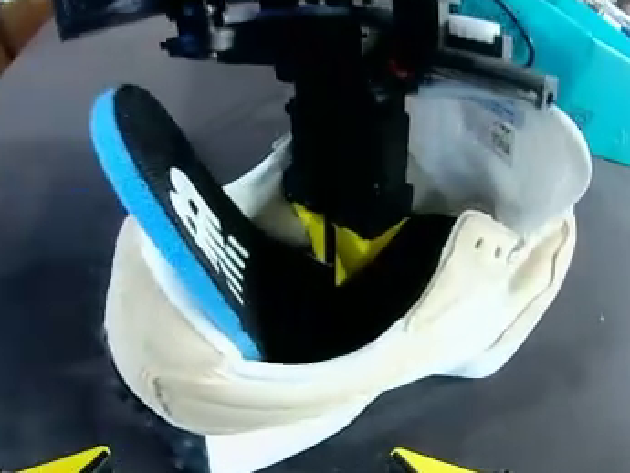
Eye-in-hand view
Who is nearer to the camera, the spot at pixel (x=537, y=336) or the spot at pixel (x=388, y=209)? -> spot at pixel (x=388, y=209)
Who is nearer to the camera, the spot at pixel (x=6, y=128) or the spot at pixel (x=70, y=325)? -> spot at pixel (x=70, y=325)
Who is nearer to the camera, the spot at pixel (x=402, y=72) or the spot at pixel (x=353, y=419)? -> spot at pixel (x=402, y=72)
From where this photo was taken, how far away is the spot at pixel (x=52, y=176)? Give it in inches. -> 10.3
